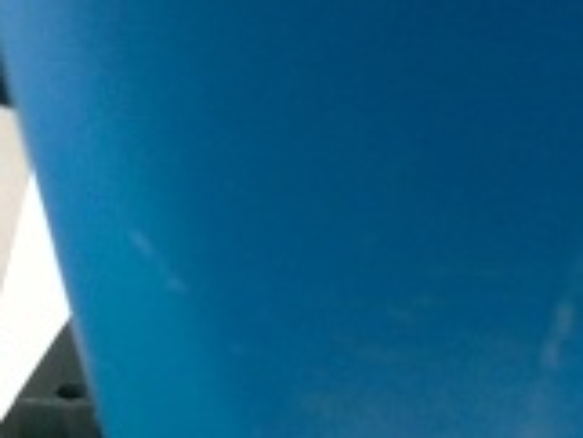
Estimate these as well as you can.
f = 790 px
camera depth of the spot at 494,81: 0.042 metres
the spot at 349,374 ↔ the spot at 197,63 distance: 0.024 metres
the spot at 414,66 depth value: 0.041 metres
